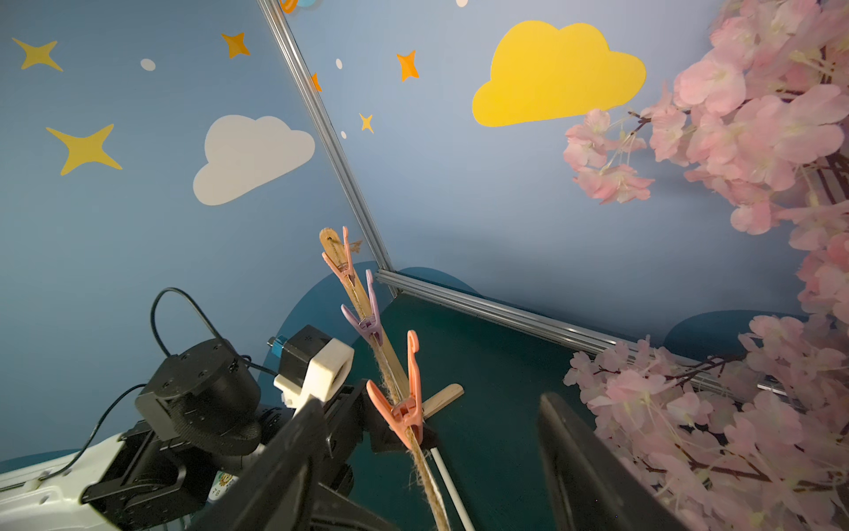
<question>How far off is the orange clothespin at pixel <402, 417> from the hand's fingertips, in millimetres?</question>
<answer>122 mm in a straight line.</answer>
